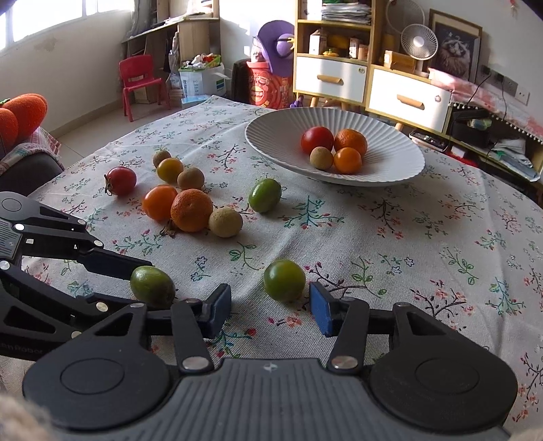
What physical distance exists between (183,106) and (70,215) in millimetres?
1425

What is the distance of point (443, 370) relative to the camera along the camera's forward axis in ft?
0.141

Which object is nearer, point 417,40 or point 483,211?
point 483,211

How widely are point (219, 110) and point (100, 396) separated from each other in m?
0.512

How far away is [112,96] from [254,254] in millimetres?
2525

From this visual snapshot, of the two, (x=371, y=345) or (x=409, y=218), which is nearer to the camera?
(x=371, y=345)

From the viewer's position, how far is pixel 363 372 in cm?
5.1

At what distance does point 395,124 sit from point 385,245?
1053 mm

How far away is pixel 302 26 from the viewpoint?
2.974ft

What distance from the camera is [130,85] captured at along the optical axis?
1.486 meters

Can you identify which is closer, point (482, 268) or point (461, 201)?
point (482, 268)

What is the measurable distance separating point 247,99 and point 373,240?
1446 millimetres

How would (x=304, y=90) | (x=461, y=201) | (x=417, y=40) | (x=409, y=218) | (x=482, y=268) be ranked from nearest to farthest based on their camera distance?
1. (x=482, y=268)
2. (x=409, y=218)
3. (x=461, y=201)
4. (x=417, y=40)
5. (x=304, y=90)

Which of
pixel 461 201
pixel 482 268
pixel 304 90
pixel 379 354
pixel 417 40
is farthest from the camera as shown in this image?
pixel 304 90

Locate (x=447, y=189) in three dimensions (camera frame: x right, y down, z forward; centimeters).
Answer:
(22.5, -5.2, 25.9)

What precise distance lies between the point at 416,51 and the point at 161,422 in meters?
1.297

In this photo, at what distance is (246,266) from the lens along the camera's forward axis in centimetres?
18.2

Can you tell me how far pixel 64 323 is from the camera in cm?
8.1

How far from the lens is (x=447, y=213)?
22.3 centimetres

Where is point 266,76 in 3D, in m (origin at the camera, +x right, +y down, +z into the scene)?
(-0.017, -0.840, 1.197)

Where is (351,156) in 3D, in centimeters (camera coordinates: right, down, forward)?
(8.6, -7.8, 24.6)

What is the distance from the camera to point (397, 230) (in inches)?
8.09

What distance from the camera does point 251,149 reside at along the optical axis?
30.8 centimetres
